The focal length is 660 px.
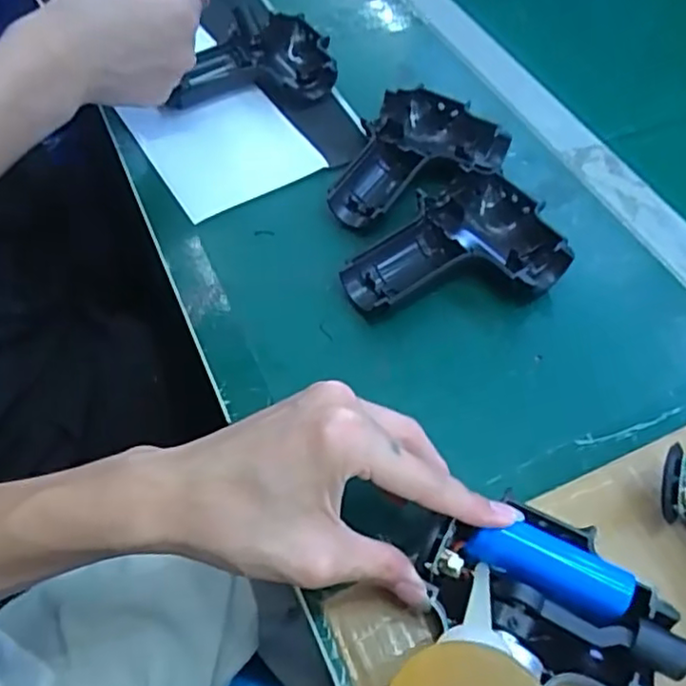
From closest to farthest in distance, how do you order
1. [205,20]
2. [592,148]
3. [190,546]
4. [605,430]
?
1. [190,546]
2. [605,430]
3. [592,148]
4. [205,20]

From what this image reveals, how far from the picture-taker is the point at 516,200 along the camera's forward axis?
0.442 meters

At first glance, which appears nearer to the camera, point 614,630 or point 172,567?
point 614,630

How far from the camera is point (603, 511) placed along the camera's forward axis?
13.11 inches

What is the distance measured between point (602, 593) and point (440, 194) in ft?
0.912

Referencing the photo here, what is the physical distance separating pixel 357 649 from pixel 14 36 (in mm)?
383

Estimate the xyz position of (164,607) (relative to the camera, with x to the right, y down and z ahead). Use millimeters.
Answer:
(-114, 168, 426)

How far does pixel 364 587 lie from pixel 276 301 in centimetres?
19.0

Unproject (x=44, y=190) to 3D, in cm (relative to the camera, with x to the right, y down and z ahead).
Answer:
(-23.5, -12.0, 52.4)

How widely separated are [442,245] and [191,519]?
0.252 metres

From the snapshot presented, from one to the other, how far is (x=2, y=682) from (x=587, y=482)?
37.5 centimetres

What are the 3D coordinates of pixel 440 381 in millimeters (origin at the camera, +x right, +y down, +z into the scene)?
(57, 22, 387)

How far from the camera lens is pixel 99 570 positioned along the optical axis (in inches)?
17.96

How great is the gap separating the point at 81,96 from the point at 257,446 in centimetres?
27.7

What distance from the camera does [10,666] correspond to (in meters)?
0.423

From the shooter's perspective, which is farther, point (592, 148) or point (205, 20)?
point (205, 20)

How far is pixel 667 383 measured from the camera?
0.378m

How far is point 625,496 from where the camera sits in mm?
337

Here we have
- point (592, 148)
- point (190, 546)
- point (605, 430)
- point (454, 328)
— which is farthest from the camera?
point (592, 148)

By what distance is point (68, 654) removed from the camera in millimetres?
409

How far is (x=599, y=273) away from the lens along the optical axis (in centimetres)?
42.6

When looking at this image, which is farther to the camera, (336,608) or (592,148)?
(592,148)

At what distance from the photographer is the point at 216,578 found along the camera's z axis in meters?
0.436
